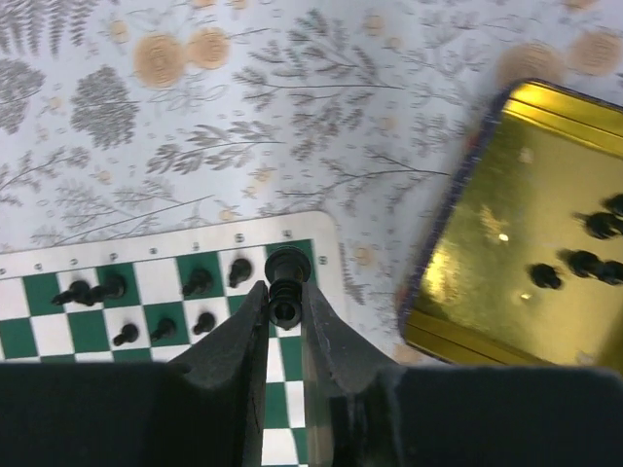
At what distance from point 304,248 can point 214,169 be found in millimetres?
91

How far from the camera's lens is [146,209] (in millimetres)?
331

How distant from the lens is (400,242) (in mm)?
309

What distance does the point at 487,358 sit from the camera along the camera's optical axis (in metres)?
0.307

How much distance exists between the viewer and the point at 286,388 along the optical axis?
0.332 m

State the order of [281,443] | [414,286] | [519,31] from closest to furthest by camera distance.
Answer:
1. [414,286]
2. [519,31]
3. [281,443]

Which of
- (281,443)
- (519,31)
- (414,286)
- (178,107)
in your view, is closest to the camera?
(414,286)

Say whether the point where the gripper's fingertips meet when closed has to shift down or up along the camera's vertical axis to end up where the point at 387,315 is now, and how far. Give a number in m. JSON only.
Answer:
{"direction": "down", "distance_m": 0.041}

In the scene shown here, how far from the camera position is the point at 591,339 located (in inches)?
11.69

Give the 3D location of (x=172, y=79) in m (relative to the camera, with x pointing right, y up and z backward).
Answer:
(-0.106, 0.117, -0.316)

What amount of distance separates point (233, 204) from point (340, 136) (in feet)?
0.312

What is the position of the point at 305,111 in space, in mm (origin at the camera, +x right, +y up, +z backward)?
(-5, 88, -306)

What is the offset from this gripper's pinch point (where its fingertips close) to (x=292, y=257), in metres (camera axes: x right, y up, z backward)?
(0.001, 0.011, -0.018)

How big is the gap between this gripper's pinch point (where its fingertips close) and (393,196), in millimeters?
177

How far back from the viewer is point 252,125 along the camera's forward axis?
31.2cm

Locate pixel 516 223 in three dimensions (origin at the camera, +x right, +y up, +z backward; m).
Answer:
(0.139, 0.007, -0.293)

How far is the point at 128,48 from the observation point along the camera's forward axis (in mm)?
317

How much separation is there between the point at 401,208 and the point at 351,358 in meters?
0.237

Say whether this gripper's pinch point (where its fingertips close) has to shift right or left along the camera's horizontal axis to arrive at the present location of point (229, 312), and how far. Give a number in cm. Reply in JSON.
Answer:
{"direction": "left", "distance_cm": 5.7}

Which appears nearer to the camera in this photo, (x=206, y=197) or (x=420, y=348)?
(x=420, y=348)

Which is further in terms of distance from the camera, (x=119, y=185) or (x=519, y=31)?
(x=119, y=185)

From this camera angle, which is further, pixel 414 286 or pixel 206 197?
pixel 206 197

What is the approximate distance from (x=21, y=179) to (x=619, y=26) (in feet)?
1.485

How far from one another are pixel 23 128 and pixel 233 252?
0.206 meters

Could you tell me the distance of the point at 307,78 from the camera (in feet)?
0.995

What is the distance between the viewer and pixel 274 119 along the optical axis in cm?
31.0

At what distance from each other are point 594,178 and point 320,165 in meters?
0.181
